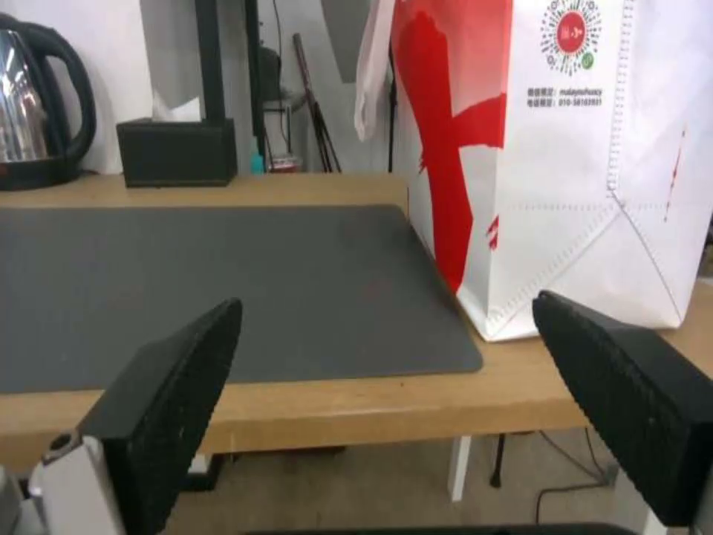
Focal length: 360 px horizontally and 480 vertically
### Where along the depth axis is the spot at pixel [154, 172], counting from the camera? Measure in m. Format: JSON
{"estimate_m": 0.722}

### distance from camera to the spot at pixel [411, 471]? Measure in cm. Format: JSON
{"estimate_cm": 125.5}

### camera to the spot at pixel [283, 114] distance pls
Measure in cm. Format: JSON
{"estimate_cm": 191.5}

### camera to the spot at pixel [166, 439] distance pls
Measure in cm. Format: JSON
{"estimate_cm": 7.3}

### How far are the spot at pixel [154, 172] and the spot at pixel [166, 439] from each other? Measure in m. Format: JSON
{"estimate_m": 0.770}

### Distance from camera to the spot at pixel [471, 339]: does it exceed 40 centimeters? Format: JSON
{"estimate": false}

